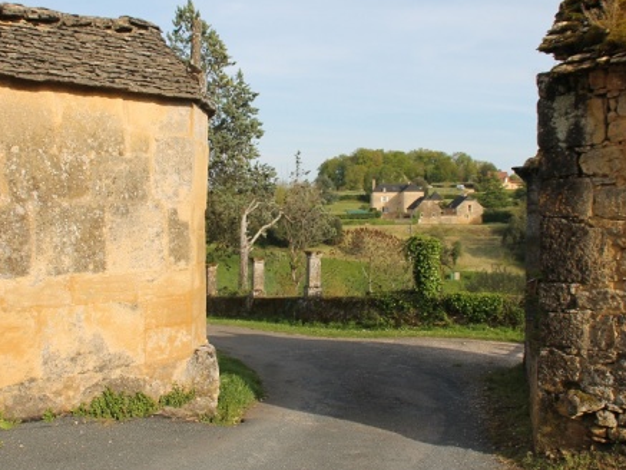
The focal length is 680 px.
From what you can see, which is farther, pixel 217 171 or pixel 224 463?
pixel 217 171

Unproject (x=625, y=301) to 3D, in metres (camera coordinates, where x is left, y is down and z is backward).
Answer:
(-2.90, 0.62, -6.37)

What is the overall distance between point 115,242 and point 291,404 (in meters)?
3.79

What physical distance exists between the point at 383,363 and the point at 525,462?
23.4 feet

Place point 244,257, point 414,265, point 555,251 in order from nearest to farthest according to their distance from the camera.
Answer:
point 555,251 → point 414,265 → point 244,257

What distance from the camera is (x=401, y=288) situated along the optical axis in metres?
23.2

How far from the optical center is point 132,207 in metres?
8.23

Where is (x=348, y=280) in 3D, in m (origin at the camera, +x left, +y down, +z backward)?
(-1.48, 1.87, -28.29)

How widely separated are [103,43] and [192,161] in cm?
188

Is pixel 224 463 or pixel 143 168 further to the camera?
pixel 143 168

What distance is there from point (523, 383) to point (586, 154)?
563 centimetres

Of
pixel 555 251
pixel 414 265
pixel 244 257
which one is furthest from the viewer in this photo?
pixel 244 257

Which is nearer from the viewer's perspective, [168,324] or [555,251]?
[555,251]

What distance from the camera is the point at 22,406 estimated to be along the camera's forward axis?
302 inches

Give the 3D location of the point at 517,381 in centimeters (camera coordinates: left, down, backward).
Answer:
(-341, 244, -1140)

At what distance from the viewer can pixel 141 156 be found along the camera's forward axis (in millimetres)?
8282

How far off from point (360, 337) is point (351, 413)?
9.77 m

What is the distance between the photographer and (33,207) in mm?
7657

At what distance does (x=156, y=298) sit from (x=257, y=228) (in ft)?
98.5

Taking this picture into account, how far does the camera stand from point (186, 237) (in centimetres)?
866

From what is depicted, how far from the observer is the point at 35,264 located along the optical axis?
765 centimetres

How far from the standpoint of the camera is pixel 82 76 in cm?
782

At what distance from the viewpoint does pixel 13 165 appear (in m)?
7.55
